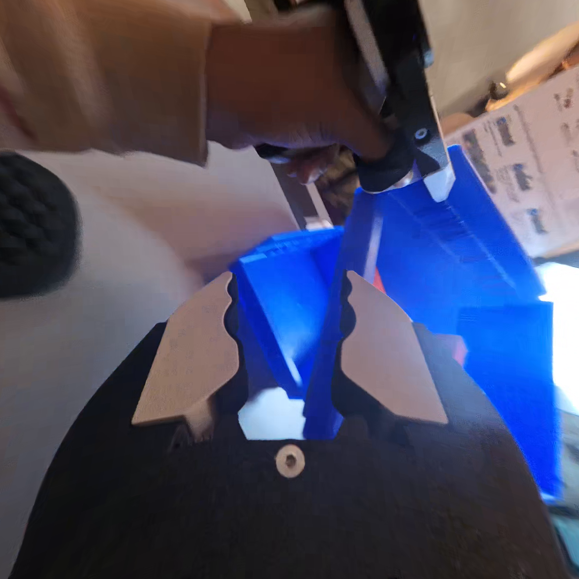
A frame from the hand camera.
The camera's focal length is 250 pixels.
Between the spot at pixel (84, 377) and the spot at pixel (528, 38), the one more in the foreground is the spot at pixel (84, 377).
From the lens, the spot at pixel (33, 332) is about 194 mm away.
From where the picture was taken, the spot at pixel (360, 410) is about 69 mm away.
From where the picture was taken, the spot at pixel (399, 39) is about 102 mm away.
